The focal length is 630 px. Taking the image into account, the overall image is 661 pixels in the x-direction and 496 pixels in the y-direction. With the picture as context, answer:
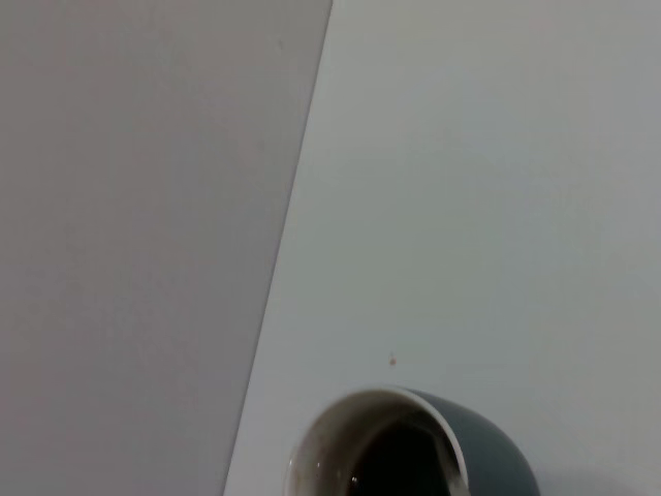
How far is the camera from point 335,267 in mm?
410

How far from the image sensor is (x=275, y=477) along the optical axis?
0.373m

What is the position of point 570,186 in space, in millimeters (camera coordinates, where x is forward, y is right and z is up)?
(341, 133, 35)

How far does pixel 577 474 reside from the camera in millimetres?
284

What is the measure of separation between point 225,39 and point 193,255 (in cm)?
15.0

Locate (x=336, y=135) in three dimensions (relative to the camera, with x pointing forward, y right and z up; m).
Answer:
(0.459, 0.009, 0.084)

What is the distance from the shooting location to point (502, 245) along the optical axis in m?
0.350

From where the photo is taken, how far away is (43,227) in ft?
0.997

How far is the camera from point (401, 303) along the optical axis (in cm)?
37.0

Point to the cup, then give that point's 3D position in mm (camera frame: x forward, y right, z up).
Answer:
(413, 450), at (305, 43, -96)

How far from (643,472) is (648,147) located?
160mm

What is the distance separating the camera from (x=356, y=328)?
38.1 centimetres

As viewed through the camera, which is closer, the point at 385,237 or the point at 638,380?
the point at 638,380

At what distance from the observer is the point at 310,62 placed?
49.6 centimetres

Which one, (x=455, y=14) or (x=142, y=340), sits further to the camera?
(x=455, y=14)

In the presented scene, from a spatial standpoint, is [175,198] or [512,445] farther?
[175,198]

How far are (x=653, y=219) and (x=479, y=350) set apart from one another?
10.6cm

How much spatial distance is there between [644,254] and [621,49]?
12.6cm
